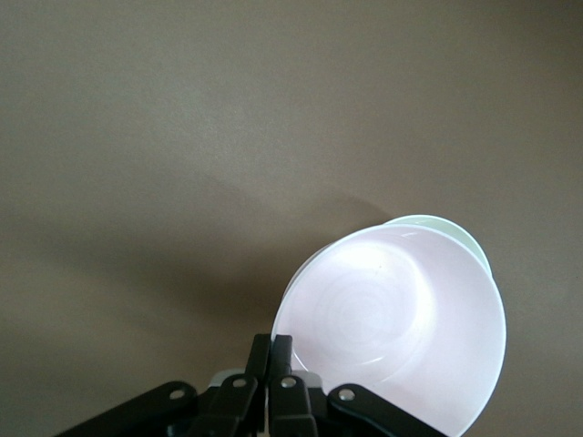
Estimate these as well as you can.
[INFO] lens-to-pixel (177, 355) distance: 26.0 cm.
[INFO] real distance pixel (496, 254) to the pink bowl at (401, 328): 14.2 cm.
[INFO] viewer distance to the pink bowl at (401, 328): 21.5 cm.
